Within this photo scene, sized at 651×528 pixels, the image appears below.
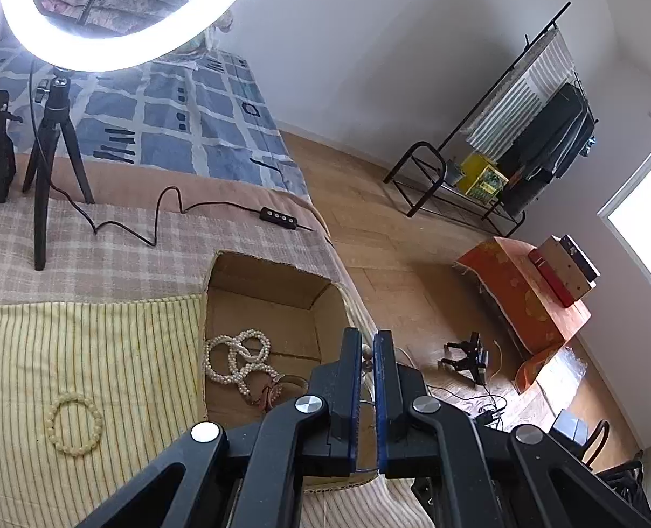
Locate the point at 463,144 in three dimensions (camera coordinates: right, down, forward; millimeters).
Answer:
(913, -807, 1990)

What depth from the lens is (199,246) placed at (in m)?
0.441

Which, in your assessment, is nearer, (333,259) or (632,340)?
(333,259)

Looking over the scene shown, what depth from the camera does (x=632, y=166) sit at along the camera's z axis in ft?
6.471

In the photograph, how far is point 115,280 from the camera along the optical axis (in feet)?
1.086

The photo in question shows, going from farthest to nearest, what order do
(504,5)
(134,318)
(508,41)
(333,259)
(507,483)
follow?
(508,41)
(504,5)
(333,259)
(134,318)
(507,483)

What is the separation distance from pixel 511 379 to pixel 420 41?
1819mm

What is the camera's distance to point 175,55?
0.810 metres

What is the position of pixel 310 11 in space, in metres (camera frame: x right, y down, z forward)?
(-0.107, -1.163, 1.210)

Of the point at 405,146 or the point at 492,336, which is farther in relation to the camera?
the point at 405,146

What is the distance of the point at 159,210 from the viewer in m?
0.438

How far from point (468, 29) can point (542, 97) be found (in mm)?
652

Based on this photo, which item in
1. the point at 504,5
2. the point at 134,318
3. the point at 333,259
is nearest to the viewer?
the point at 134,318

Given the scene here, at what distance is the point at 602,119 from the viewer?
2.086 metres

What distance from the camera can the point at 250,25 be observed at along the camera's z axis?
1186 mm

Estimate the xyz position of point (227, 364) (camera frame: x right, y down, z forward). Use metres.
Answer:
(-0.109, 0.109, 0.341)

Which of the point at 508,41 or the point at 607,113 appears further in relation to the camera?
the point at 607,113

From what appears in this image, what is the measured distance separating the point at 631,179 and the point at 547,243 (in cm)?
172.9

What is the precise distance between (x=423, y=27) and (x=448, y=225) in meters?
1.309

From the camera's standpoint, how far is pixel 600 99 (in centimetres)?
205.4

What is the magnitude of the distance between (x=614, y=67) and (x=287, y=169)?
350.1cm

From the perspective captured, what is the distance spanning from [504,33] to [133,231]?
2.275m

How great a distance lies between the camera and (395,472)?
0.064 m
